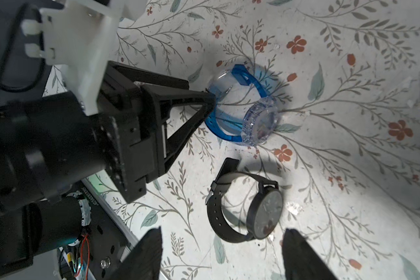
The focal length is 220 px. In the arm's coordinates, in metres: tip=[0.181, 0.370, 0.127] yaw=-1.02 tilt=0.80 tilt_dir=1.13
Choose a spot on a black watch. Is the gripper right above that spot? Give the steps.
Black watch: at (264, 213)
Spot straight below the gripper: (290, 199)
Error right in the image ≈ -0.014 m
Error up in the image ≈ -0.007 m
Image right, in the arm's axes = (cos(yaw), sin(yaw)) = (cos(-1.02), sin(-1.02)) = (0.523, -0.852)
Image up, in the arm's axes = (-sin(yaw), cos(yaw)) = (0.852, 0.523)
Move = error right × image right + error up × image up = -0.014 × (0.523, -0.852) + (-0.007) × (0.852, 0.523) = (-0.013, 0.008) m
New position = tip + move = (0.181, 0.370) + (-0.013, 0.008) = (0.168, 0.378) m
Distance to move = √((-0.013)² + 0.008²) = 0.015 m
Lined up (within 0.02 m)? 0.015 < 0.02, so yes
